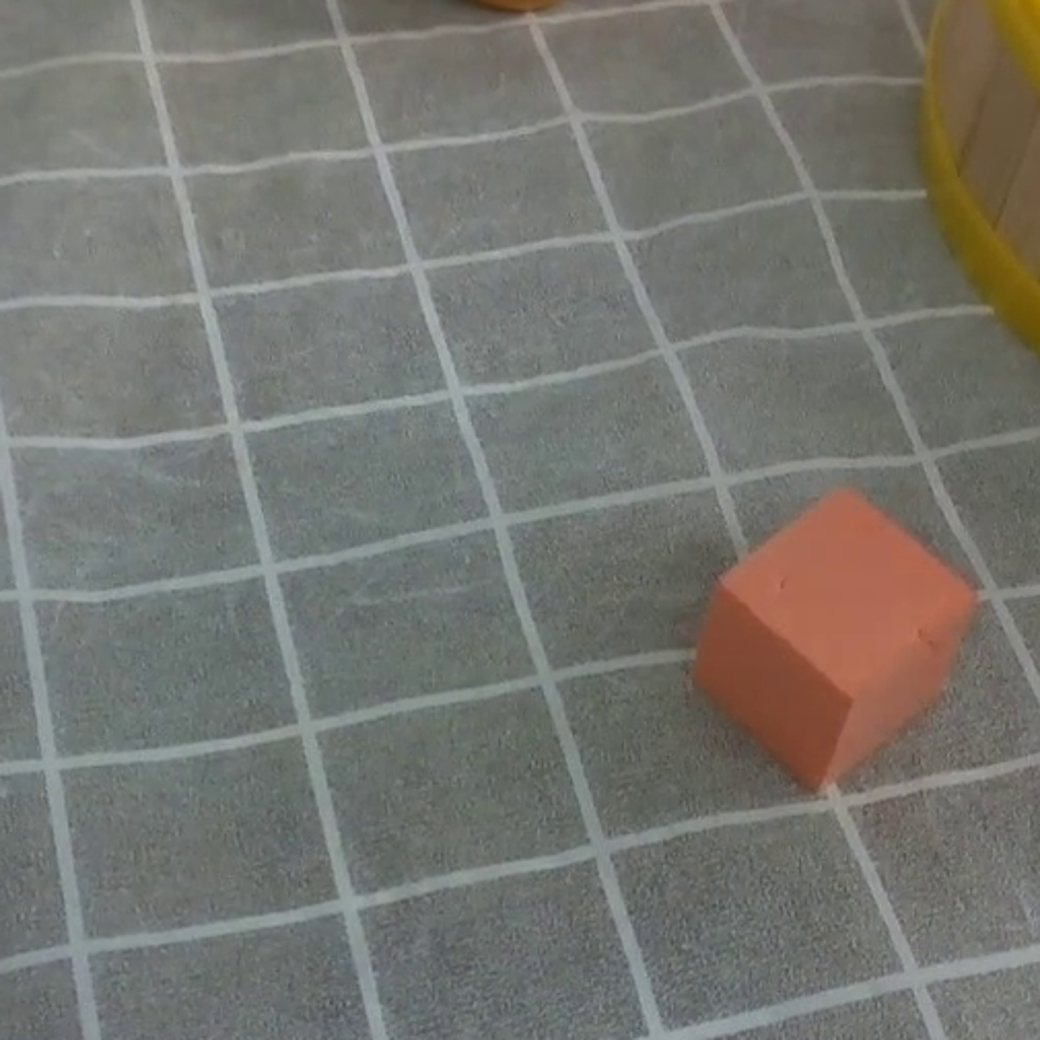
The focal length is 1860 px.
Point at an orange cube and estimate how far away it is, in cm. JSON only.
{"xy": [833, 635], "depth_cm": 33.1}
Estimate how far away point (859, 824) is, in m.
0.349
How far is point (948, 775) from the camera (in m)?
0.357
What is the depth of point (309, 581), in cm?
37.1
